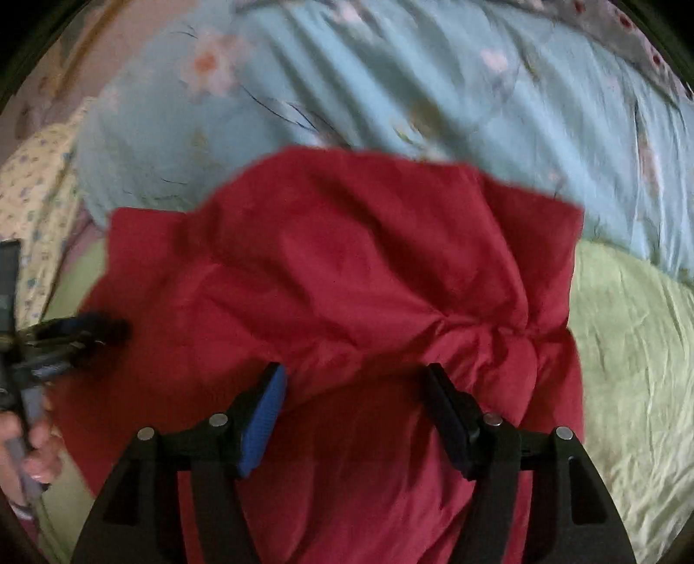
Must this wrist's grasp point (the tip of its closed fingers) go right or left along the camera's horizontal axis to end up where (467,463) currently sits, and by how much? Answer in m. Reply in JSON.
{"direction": "right", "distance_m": 0.034}

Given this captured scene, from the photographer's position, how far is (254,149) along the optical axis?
0.820 feet

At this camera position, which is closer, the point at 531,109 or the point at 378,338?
the point at 378,338

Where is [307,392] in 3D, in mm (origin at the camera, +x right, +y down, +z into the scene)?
(-21, 45, 117)

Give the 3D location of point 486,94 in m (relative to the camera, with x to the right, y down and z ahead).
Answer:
(0.124, -0.186, 0.169)

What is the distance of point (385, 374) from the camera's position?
121 millimetres

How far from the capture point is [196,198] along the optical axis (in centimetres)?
31.3

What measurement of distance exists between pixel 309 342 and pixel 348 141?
0.669ft

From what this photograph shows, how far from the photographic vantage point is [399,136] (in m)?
0.218

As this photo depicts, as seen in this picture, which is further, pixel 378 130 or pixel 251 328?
pixel 378 130

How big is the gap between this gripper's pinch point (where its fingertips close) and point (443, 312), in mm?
55

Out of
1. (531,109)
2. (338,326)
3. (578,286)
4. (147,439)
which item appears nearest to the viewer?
(147,439)

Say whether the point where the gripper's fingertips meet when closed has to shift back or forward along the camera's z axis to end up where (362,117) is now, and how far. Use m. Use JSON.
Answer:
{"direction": "forward", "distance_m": 0.081}

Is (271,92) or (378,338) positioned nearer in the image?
(378,338)

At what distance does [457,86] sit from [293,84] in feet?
0.507

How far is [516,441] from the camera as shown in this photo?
61 millimetres

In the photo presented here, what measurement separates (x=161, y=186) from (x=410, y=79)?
0.369 meters

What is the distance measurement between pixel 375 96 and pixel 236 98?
148 millimetres

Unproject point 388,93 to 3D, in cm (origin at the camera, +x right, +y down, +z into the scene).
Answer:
(3.4, -18.6, 19.1)

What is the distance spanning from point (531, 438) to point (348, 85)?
0.280 m

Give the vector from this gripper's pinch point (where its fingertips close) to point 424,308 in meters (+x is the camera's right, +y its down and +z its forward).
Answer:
(0.036, -0.030, 0.002)

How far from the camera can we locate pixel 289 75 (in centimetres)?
18.7

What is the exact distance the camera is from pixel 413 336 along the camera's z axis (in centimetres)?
12.8

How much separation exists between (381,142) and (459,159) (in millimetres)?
77

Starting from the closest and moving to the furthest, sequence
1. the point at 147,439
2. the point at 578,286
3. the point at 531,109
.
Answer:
the point at 147,439, the point at 531,109, the point at 578,286

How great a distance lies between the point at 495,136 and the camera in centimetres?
19.1

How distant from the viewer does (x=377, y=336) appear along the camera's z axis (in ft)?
0.414
